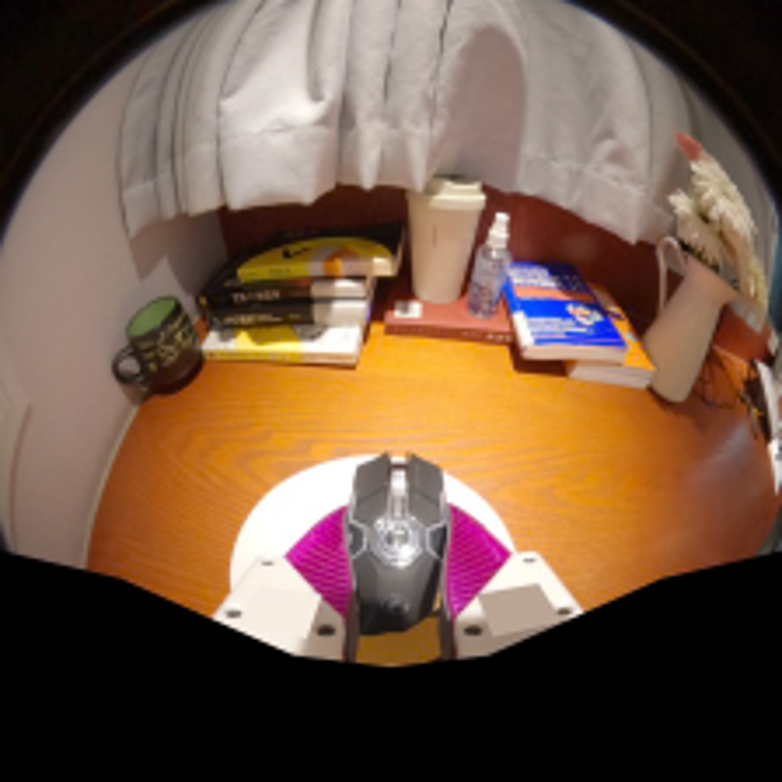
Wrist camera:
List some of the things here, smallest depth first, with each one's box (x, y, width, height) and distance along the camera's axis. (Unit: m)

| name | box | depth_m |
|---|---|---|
| white round plate | [230, 454, 283, 136] | 0.235 |
| black mug | [112, 297, 90, 97] | 0.276 |
| white travel cup | [405, 178, 80, 126] | 0.291 |
| orange book | [566, 283, 90, 105] | 0.304 |
| clear spray bottle | [468, 213, 42, 105] | 0.313 |
| blue book | [503, 262, 125, 101] | 0.339 |
| yellow black book | [199, 220, 206, 80] | 0.345 |
| red book | [384, 276, 129, 70] | 0.374 |

